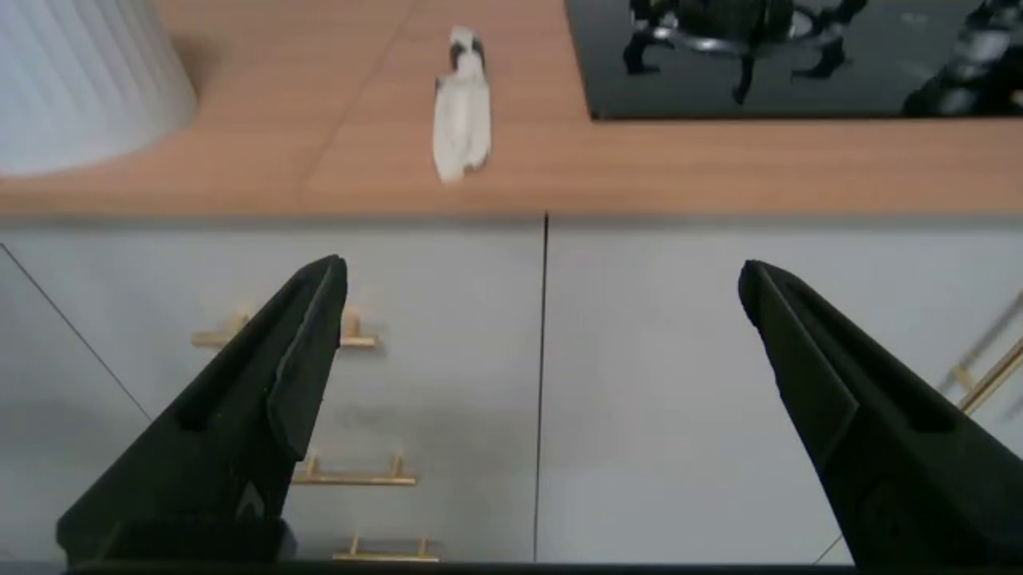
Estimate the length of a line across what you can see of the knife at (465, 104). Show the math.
Physical size ≈ 4.1 cm
Edges: (435, 104), (489, 104)
Size in the image = 489 − 435 = 54 px
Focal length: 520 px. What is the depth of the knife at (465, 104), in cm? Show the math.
Depth = focal length × physical size / size in the image = 520 × 4.1 / 54 = 39.5 cm
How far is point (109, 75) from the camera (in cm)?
34.6
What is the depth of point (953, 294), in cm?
38.3
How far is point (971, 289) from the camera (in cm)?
37.8
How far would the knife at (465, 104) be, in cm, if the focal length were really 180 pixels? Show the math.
Depth = focal length × physical size / size in the image = 180 × 4.1 / 54 = 13.7 cm
